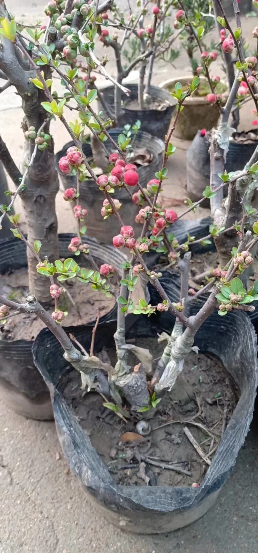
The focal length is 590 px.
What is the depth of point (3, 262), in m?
0.858
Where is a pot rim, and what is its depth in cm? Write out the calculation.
Position in the image: (191, 99)
Opposite edges: (163, 81), (227, 96)
Apparent size = √((227 − 163)² + (96 − 81)²) = 66 px
True size ≈ 15.2 cm
Distance = focal length × true size / apparent size = 590 × 15.2 / 66 = 135.9 cm
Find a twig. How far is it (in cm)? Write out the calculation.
Position in the image: (165, 466)
Opposite edges: (140, 457), (191, 474)
Apparent size = √((191 − 140)² + (474 − 457)²) = 54 px
True size ≈ 6.2 cm
Distance = focal length × true size / apparent size = 590 × 6.2 / 54 = 67.7 cm
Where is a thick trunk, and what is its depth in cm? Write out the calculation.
Position in the image: (39, 197)
Opposite edges: (44, 65), (44, 303)
Apparent size = 303 − 65 = 238 px
True size ≈ 29.1 cm
Distance = focal length × true size / apparent size = 590 × 29.1 / 238 = 72.1 cm
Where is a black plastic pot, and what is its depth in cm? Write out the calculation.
Position in the image: (97, 196)
Opposite edges: (87, 233), (146, 133)
Apparent size = √((146 − 87)² + (233 − 133)²) = 116 px
True size ≈ 20.5 cm
Distance = focal length × true size / apparent size = 590 × 20.5 / 116 = 104.3 cm
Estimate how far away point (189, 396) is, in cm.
72.7
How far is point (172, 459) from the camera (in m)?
0.678
